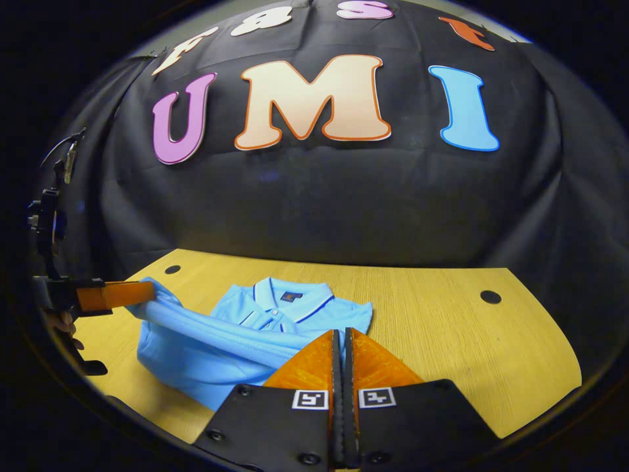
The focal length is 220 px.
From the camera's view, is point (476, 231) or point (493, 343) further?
point (476, 231)

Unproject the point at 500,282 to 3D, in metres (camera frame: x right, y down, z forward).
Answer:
(0.444, 0.126, 0.346)

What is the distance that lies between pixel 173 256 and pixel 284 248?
0.396 metres

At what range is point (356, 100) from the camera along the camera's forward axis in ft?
1.221

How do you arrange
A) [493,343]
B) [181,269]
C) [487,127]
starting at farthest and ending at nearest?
[181,269] > [487,127] > [493,343]

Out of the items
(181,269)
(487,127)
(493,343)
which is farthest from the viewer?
(181,269)

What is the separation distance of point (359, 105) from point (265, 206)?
1.135 ft

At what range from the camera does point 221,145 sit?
445mm

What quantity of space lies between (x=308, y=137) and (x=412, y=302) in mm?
443

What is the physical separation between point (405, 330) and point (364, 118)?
47.9 cm

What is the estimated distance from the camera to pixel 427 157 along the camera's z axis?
15.28 inches

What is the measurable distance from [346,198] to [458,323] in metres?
0.367

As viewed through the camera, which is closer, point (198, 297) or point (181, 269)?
point (198, 297)

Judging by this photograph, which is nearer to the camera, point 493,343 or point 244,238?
point 493,343

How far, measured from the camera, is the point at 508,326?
0.719 ft

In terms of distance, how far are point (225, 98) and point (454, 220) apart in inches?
26.96

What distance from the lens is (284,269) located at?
511 millimetres

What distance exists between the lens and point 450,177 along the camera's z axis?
1.288 ft

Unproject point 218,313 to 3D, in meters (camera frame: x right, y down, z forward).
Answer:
(-0.189, 0.163, 0.350)

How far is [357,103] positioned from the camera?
1.228 feet

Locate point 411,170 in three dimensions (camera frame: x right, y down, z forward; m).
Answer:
(0.209, -0.165, 0.406)

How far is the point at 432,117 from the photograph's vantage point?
0.355 m

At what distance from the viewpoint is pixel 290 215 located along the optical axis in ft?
1.617
